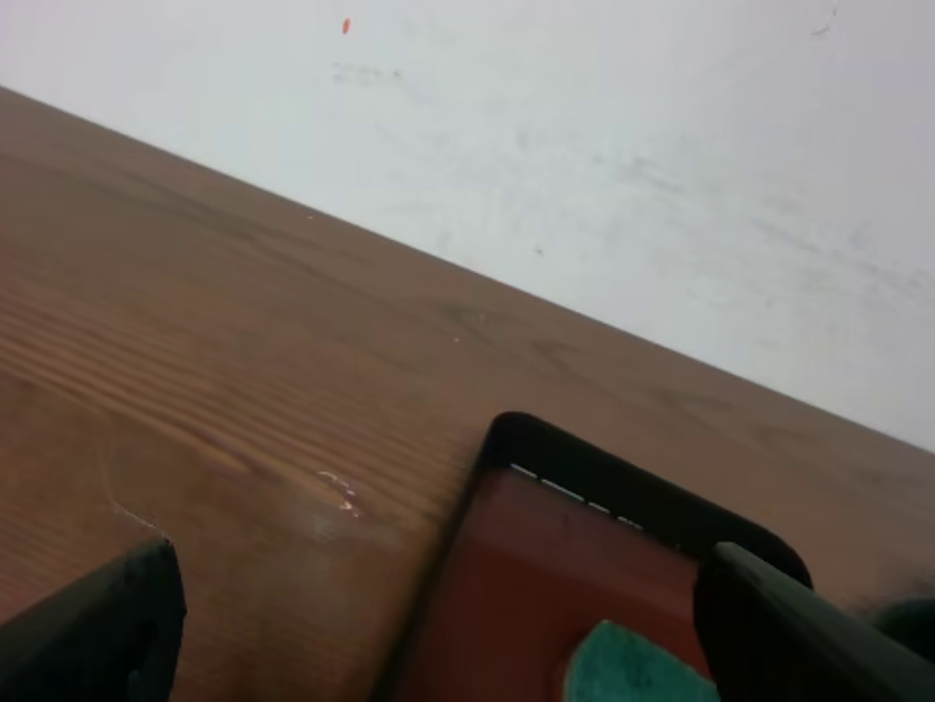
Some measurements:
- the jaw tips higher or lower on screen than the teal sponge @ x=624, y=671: Higher.
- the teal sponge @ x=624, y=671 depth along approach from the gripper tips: 10 centimetres.
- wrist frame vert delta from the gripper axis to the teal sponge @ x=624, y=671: 16 centimetres down.
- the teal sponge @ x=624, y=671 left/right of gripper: Right.
